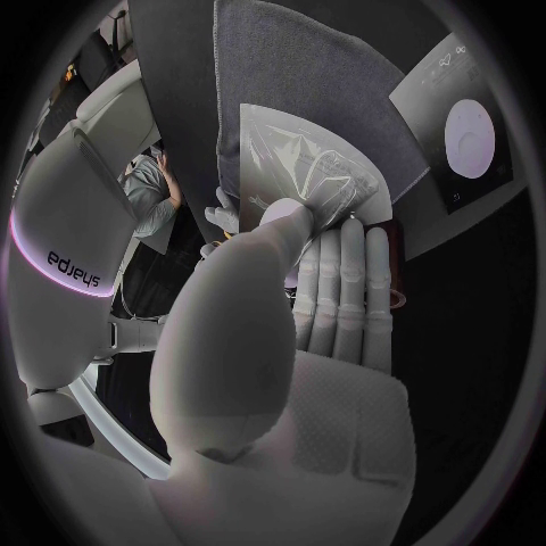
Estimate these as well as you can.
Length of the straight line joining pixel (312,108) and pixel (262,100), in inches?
2.6in
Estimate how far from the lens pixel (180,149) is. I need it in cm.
Approximately 26.1cm.
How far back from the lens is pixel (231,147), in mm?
228mm, roughly.
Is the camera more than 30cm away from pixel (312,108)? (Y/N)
N
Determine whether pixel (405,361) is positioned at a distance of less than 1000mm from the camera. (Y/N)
Y
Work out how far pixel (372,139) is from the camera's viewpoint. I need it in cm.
Maybe 13.9cm.
